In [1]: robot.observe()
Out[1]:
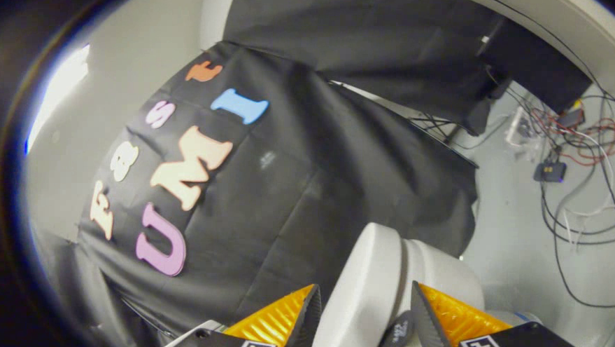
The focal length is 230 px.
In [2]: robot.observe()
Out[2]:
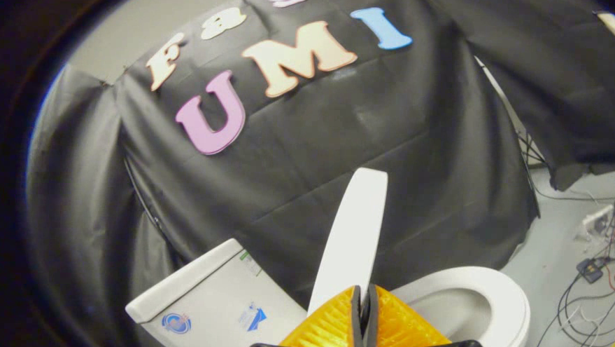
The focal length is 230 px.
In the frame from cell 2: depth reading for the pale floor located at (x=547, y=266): 13.7 inches.
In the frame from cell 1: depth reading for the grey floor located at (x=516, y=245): 14.9 inches.
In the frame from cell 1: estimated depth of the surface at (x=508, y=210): 19.1 inches.
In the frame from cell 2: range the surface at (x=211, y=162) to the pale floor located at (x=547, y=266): 48.7 inches.
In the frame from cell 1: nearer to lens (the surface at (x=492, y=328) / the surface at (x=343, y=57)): The surface at (x=492, y=328).
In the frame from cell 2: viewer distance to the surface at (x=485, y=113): 24.7 inches.
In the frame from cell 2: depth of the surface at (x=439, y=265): 25.9 inches.
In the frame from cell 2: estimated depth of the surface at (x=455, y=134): 26.0 inches.
